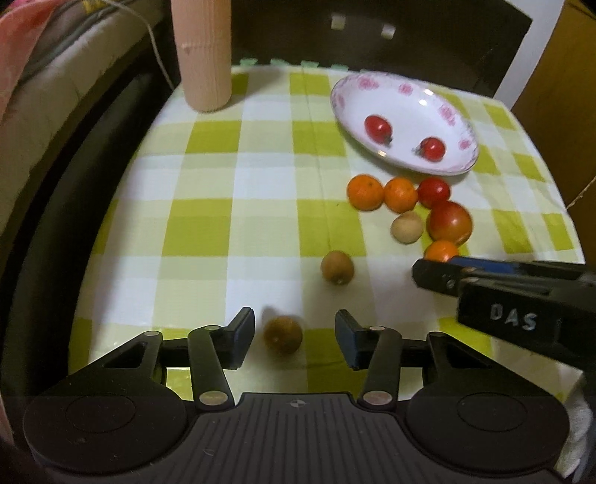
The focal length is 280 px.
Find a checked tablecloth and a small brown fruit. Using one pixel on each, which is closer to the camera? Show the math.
Checked tablecloth: pixel (223, 208), depth ≈ 22.6 cm
Small brown fruit: pixel (282, 334), depth ≈ 17.4 cm
Compare the depths: 17.4 < 22.6
Closer to the camera: small brown fruit
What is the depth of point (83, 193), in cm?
19.1
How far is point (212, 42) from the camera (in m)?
0.20
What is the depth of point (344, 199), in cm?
24.4
